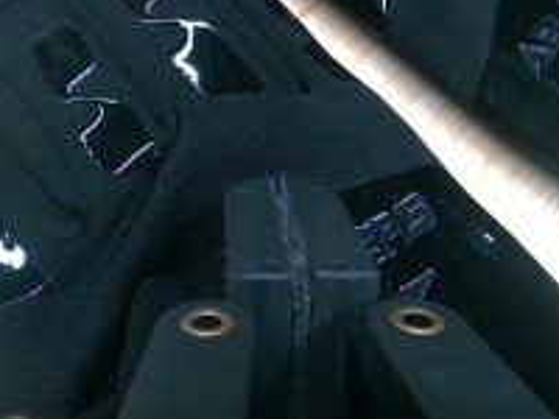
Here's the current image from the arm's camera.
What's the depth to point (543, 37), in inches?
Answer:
Roughly 5.2 inches from the viewpoint.
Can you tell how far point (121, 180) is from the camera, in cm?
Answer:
That's 10.6 centimetres.
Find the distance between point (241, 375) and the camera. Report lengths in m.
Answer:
Approximately 0.065 metres.
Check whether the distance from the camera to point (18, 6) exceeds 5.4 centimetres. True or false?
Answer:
true
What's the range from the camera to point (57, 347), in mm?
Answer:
The depth is 91 millimetres.
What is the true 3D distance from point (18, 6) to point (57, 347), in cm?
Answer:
~7.2 centimetres
